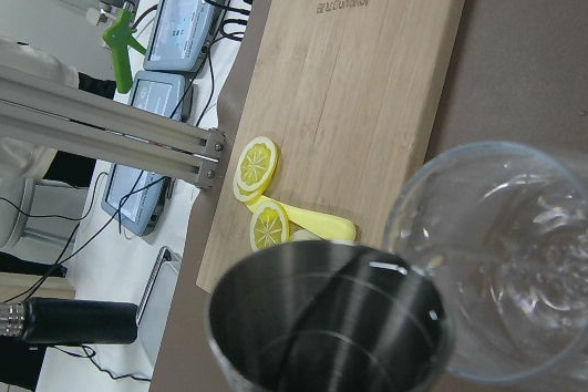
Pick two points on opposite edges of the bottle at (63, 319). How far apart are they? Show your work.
Real size ≈ 7.0 cm
Edge pixels: (63, 299), (63, 343)
Size in pixels = 343 - 299 = 44 px
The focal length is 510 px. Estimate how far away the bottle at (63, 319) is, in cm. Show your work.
Depth = focal length · real size / size in pixels = 510 · 7.0 / 44 = 81.1 cm
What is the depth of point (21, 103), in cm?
47.4
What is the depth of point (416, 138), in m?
0.381
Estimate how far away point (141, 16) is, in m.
1.151
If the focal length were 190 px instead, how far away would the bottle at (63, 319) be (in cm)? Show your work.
Depth = focal length · real size / size in pixels = 190 · 7.0 / 44 = 30.2 cm
